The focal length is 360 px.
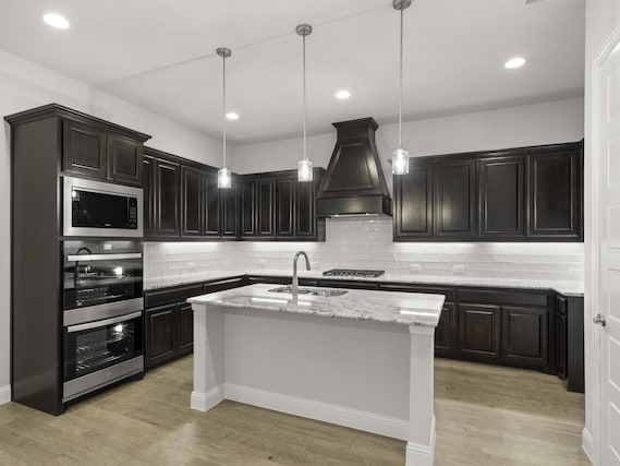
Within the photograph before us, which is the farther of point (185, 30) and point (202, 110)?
point (202, 110)

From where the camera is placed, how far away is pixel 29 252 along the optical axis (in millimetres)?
3023

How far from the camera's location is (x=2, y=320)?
10.1 ft

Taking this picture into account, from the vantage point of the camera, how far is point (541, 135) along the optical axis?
4392 mm

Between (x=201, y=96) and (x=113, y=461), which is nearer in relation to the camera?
(x=113, y=461)

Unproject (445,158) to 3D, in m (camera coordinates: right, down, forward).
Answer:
(1.72, -0.94, 4.55)

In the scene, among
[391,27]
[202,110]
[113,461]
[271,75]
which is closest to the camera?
[113,461]

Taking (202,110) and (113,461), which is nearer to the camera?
(113,461)

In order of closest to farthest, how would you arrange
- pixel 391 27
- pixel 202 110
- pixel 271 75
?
pixel 391 27, pixel 271 75, pixel 202 110

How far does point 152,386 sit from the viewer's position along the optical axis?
346 cm

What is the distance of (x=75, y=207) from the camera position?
3.00 meters

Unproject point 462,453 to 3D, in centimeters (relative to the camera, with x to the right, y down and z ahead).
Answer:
(103, 149, 242)

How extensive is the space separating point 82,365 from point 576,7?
482cm

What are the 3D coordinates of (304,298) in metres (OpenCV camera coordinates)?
(-0.04, 0.52, 2.85)

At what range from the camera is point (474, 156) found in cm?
440

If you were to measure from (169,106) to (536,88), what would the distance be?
4.28 meters

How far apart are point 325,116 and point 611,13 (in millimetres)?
3120

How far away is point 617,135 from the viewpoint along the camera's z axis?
6.66 feet

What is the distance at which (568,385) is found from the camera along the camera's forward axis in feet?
11.3

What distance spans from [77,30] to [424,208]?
13.3 feet

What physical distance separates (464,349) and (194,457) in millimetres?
3185

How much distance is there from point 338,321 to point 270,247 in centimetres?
334

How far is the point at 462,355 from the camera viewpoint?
13.8 ft
